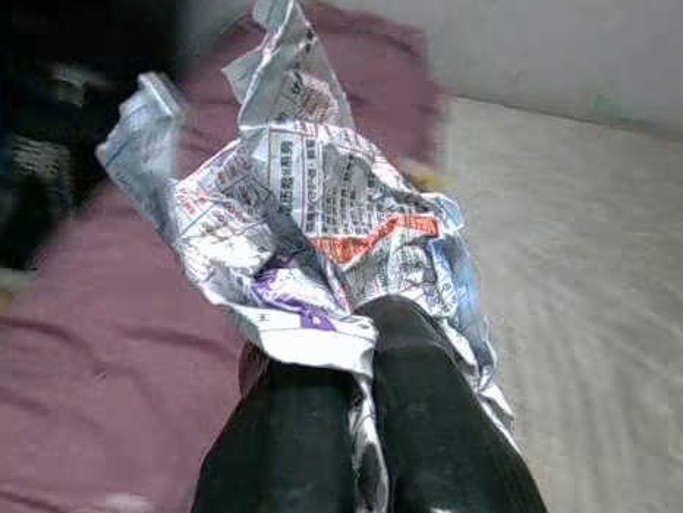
**what depth is point (x=370, y=361) at
(Unit: cm)**
7.0

**Depth reading at point (x=411, y=139)? (Unit: cm)**
98.6

**Quick one: point (x=227, y=248) or point (x=638, y=302), which is farther out from the camera?**
point (x=638, y=302)

**Depth ordering question: point (x=430, y=257) in front of point (x=169, y=431) relative to the camera? (Y/N)**
Y.

**Any idea how far point (x=370, y=361) is from point (x=430, y=257)? (Unit: cm)**
5.0

**Say the depth of point (x=271, y=132). (Unit: cm)**
10.1

**Please give distance of point (x=169, y=431) from point (x=638, y=302). (Unit: cm)**
61.7

**Taking depth into account, what's the distance between point (x=227, y=248) and point (x=411, y=139)? (Unit: cm)**
92.3

